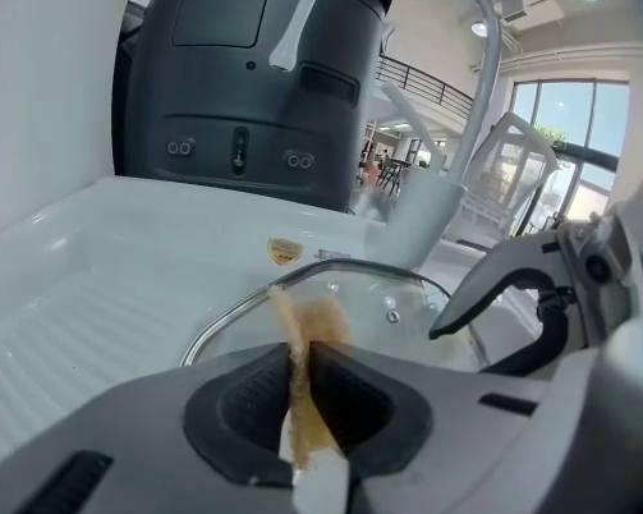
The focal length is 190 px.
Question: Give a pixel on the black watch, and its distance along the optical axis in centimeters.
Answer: This image doesn't seem to have a black watch in it.

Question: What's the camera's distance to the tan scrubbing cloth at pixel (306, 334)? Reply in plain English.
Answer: The camera is 10.7 cm from the tan scrubbing cloth at pixel (306, 334).

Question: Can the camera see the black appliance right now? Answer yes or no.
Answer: yes

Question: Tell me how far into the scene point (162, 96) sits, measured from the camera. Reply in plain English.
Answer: Close to 21.1 cm.

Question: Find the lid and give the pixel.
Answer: (399, 302)

